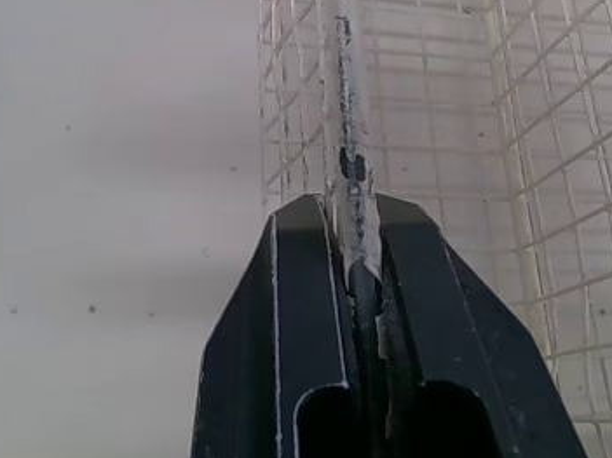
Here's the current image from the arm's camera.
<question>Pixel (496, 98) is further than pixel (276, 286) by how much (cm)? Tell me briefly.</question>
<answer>Looks like 14.8 centimetres.</answer>
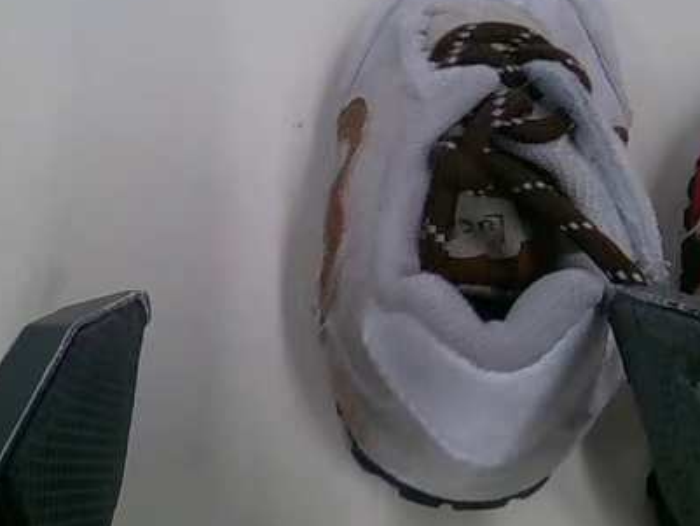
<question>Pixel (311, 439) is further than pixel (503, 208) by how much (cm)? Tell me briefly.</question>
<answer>Looks like 2.2 centimetres.</answer>
